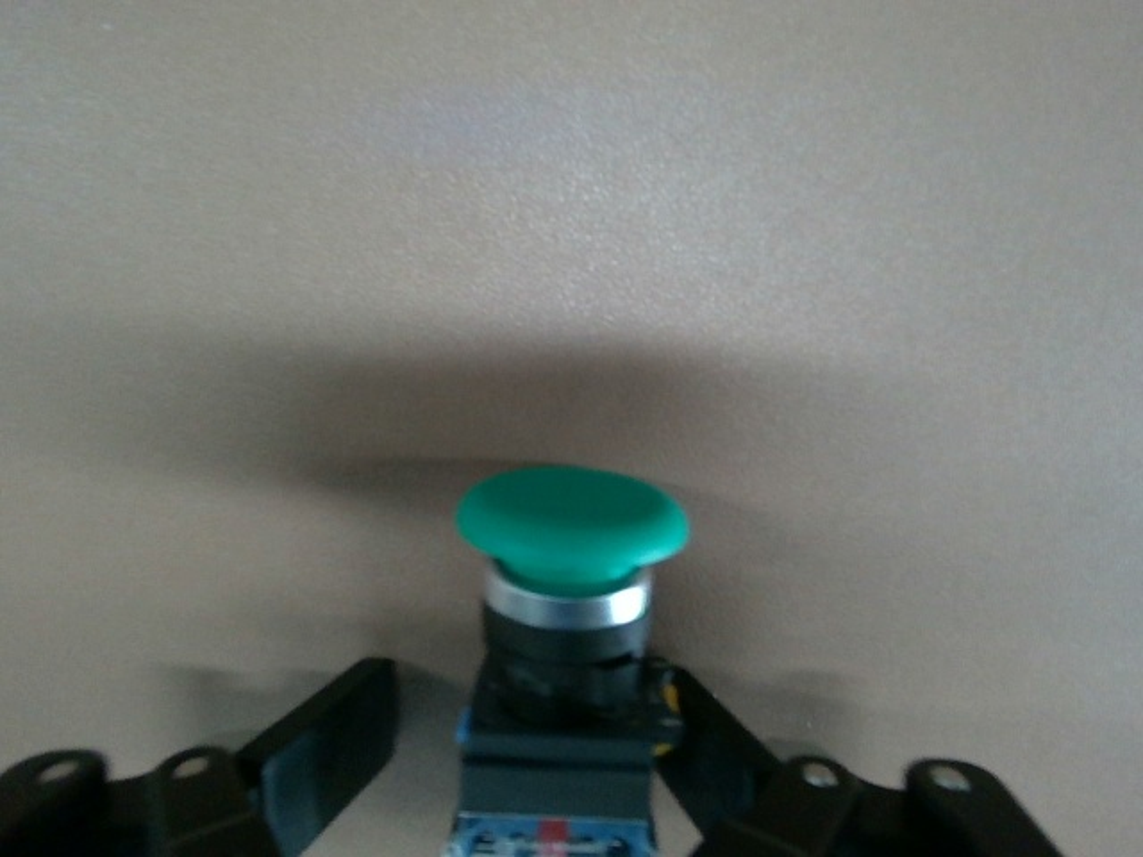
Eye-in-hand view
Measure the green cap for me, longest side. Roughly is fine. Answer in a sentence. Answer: The longest measurement of the green cap is around 4 centimetres.
